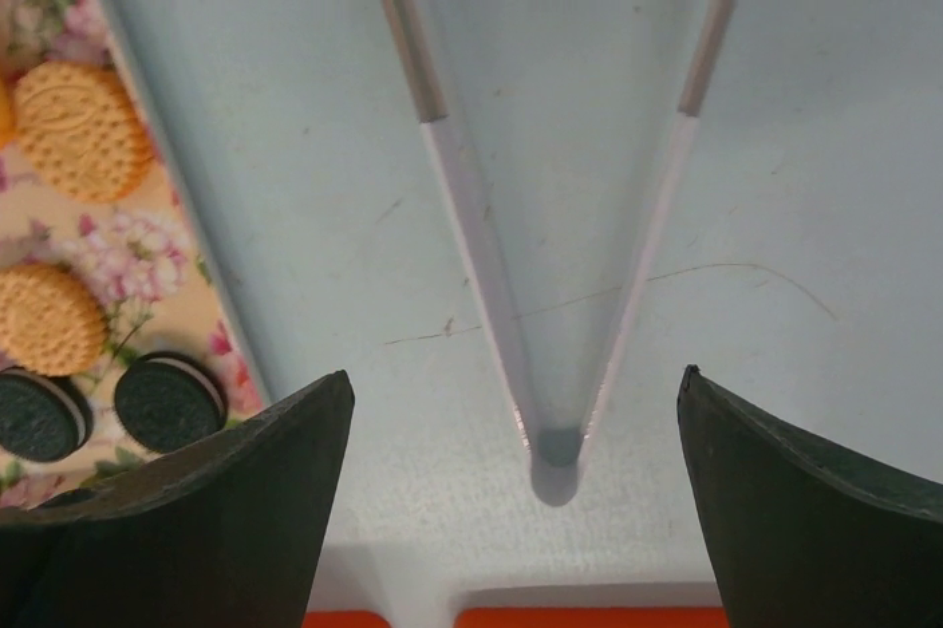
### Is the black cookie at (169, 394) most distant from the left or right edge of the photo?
Right.

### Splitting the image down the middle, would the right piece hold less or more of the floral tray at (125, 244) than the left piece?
Less.

